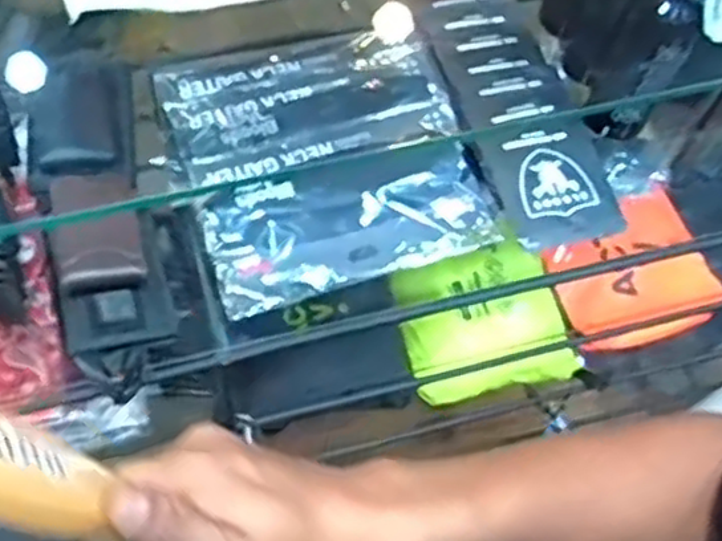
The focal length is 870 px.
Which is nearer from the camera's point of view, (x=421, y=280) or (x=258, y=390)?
(x=258, y=390)

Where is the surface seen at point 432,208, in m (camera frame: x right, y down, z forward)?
(0.063, -0.057, 0.798)

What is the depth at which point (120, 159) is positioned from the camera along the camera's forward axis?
779 mm

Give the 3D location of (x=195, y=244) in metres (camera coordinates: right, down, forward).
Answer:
(-0.144, -0.023, 0.750)

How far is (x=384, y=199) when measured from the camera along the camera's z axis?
2.606 feet

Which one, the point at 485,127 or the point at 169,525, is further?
the point at 485,127

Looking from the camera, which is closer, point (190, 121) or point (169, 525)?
point (169, 525)

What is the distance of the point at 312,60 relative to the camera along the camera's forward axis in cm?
83.6

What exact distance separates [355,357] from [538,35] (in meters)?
0.395

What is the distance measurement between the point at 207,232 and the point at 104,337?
0.419 ft

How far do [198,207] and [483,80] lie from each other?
0.320 metres

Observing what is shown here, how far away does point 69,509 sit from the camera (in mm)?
320

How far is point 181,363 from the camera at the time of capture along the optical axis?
2.410ft

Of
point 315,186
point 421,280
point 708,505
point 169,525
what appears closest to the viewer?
point 169,525

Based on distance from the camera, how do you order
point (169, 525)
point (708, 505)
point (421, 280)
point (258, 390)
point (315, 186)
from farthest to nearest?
point (421, 280) > point (258, 390) > point (315, 186) > point (708, 505) > point (169, 525)

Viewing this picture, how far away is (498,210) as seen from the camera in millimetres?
821

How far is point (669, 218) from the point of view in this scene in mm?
1170

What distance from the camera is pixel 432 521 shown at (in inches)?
15.91

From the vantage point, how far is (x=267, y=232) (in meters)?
0.762

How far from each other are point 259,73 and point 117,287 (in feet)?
0.846

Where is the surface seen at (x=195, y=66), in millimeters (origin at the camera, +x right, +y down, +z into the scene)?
(-165, -203, 854)

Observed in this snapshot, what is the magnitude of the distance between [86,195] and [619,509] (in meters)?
0.496

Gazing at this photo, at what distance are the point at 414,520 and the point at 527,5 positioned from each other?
0.669m
